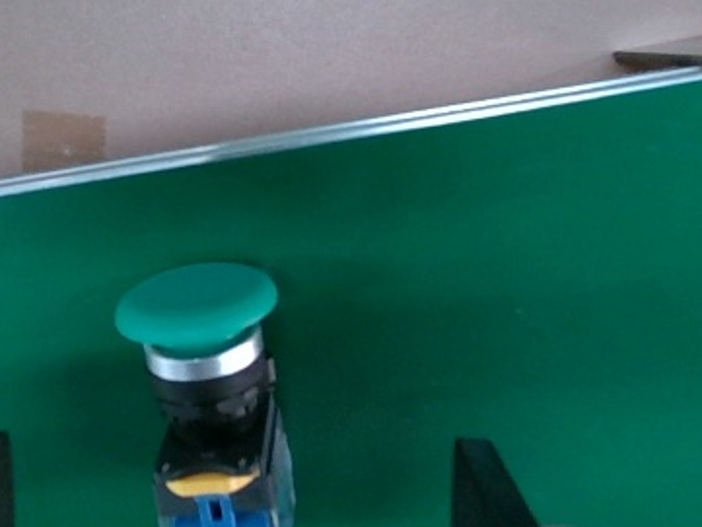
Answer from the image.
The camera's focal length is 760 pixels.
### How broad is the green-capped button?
It's about 3.8 centimetres across.

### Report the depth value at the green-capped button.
I'd estimate 17.7 centimetres.

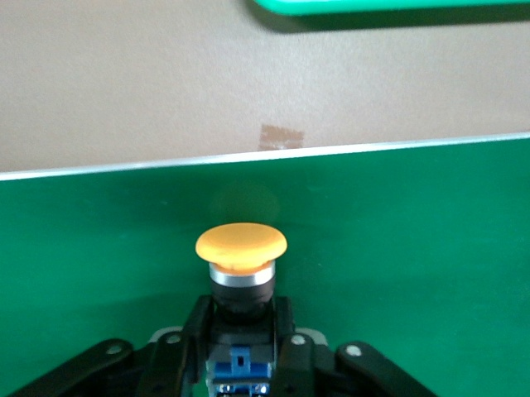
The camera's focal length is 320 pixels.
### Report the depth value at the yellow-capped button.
I'd estimate 13.3 centimetres.

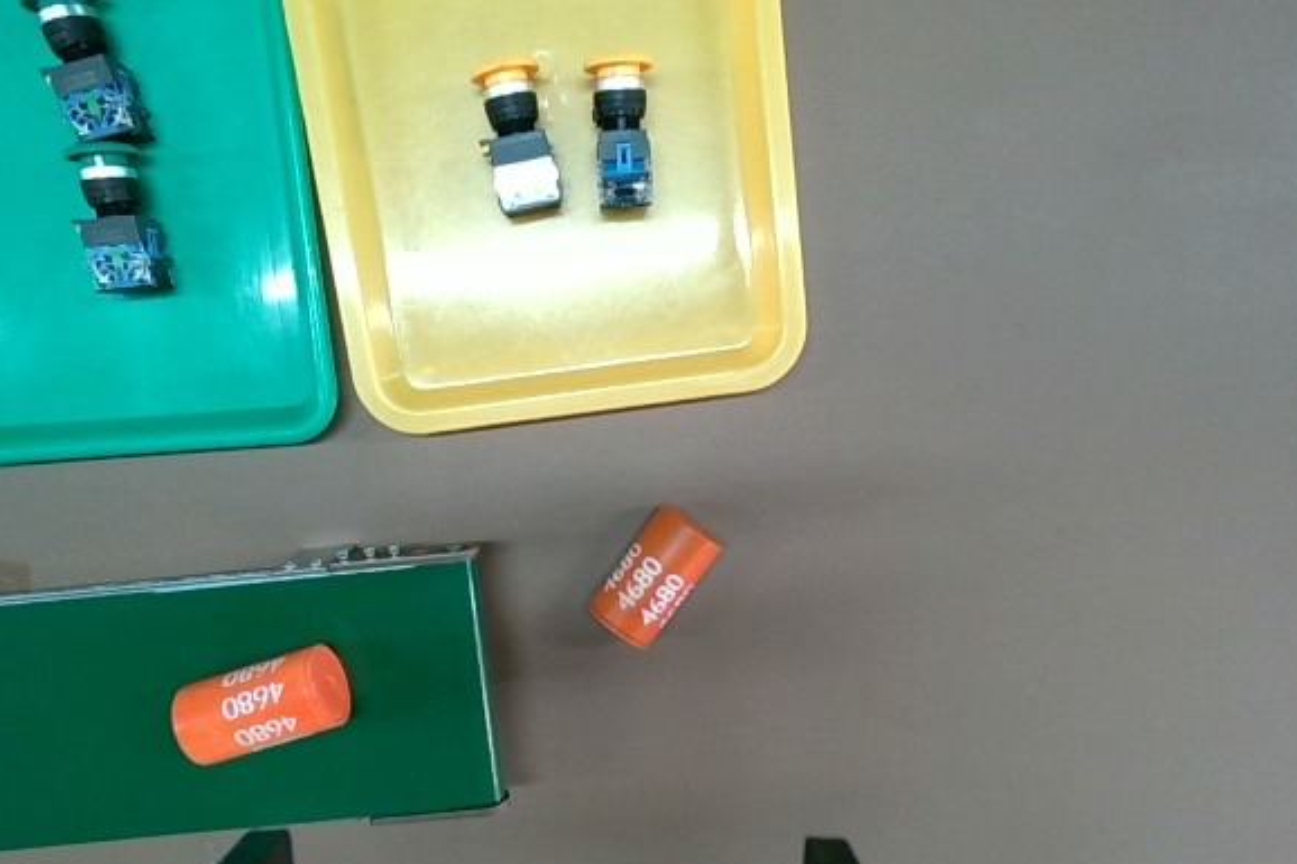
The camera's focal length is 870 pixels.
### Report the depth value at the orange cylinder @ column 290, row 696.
I'd estimate 47.3 centimetres.

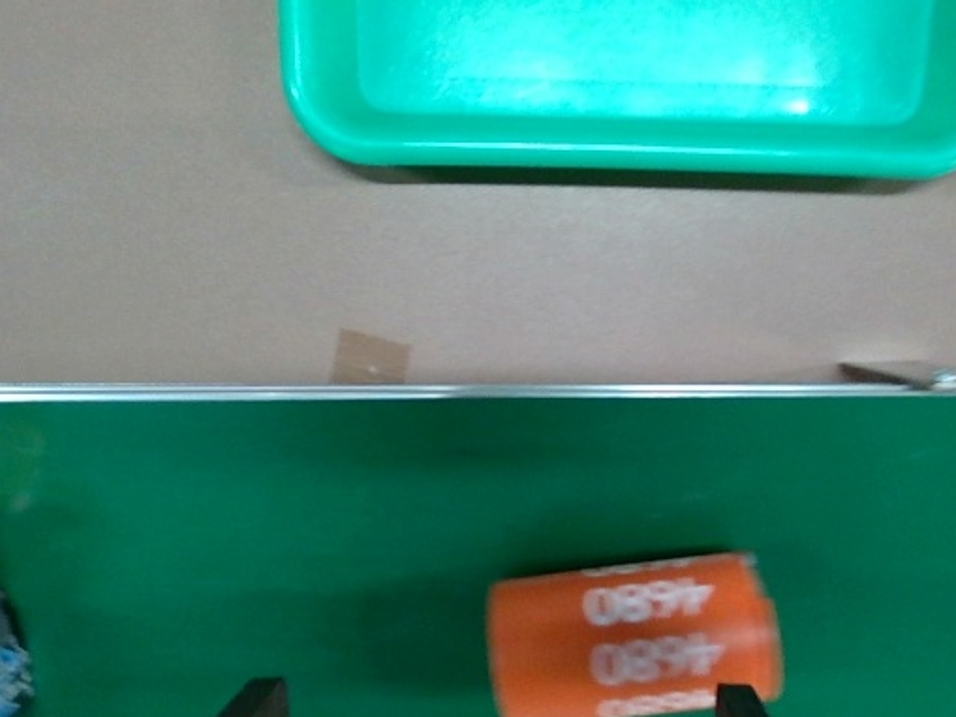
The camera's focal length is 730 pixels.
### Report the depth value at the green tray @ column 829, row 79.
I'd estimate 26.9 centimetres.

